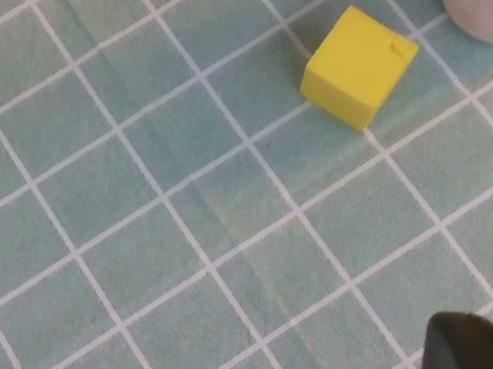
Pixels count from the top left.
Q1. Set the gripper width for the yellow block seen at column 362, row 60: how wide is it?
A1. The breadth of the yellow block seen at column 362, row 60 is about 0.035 m.

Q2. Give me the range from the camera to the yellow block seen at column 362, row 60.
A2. The yellow block seen at column 362, row 60 is at a depth of 0.370 m.

